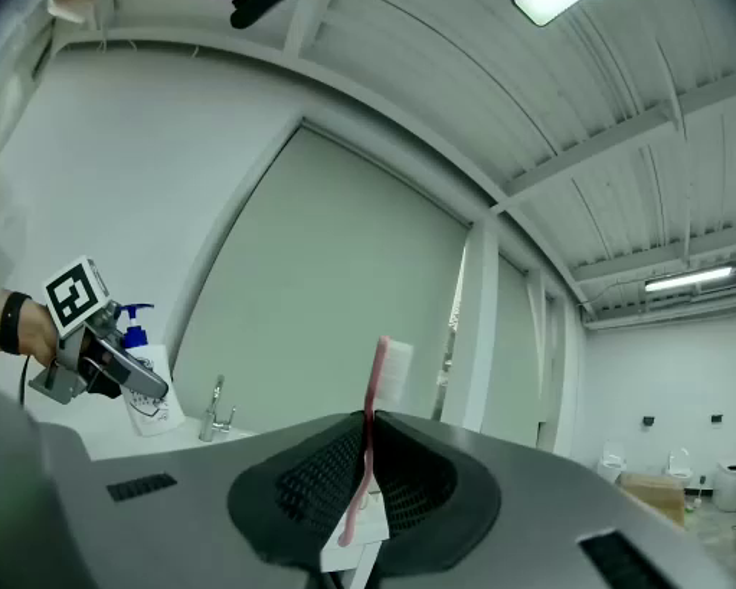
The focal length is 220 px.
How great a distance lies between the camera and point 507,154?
4.527ft

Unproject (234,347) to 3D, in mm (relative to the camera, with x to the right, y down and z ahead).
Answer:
(-597, 230, 863)

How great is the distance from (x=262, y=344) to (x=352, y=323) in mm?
460

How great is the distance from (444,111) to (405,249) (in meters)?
1.06

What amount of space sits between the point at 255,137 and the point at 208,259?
0.66 m

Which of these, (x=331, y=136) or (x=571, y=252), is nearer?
(x=331, y=136)

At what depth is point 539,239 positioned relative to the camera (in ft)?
5.93

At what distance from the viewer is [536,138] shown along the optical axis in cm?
117.5

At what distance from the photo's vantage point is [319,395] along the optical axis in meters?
0.98

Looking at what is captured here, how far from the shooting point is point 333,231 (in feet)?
3.96

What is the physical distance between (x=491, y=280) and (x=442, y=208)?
2.296 feet

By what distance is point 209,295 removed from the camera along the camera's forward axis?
0.86 meters

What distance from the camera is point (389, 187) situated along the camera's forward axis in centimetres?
147.5

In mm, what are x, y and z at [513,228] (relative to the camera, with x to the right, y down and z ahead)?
(1416, -667, 1858)

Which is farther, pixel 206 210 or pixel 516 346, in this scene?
pixel 516 346

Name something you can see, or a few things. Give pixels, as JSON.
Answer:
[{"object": "pink toothbrush", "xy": [366, 421]}, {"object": "bottle", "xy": [157, 415]}]

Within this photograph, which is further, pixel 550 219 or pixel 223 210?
pixel 550 219

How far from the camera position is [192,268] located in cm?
72.0
